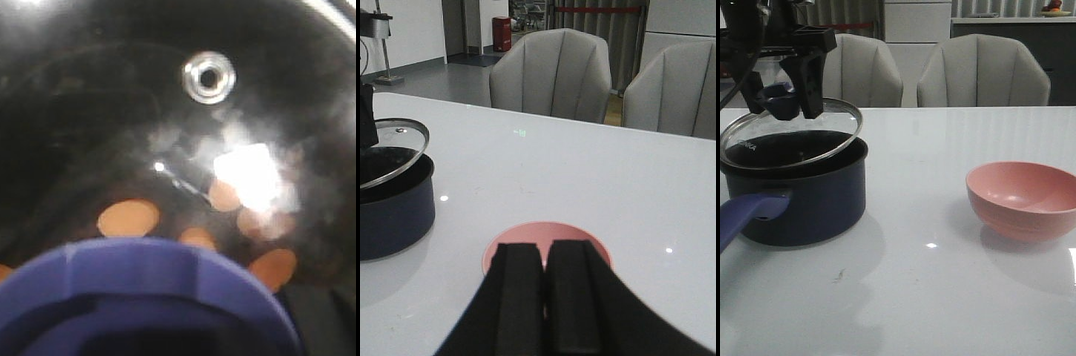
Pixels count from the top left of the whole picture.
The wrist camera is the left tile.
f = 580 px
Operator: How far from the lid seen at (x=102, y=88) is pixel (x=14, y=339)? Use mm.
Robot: Taking depth into account, pixel (x=14, y=339) and the lid seen at (x=102, y=88) are 176 mm apart.
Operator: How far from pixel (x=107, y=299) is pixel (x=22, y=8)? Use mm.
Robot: Taking depth into account, pixel (x=22, y=8) and pixel (x=107, y=299) are 174 mm apart.
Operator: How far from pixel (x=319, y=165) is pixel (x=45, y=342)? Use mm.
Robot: Taking depth into account, pixel (x=45, y=342) and pixel (x=319, y=165) are 187 mm apart.
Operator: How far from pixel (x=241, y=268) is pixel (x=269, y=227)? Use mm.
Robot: Taking depth into account, pixel (x=269, y=227) and pixel (x=241, y=268) are 170 mm apart.
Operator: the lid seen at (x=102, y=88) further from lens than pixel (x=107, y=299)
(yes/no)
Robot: Yes
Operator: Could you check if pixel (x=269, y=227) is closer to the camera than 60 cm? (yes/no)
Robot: Yes
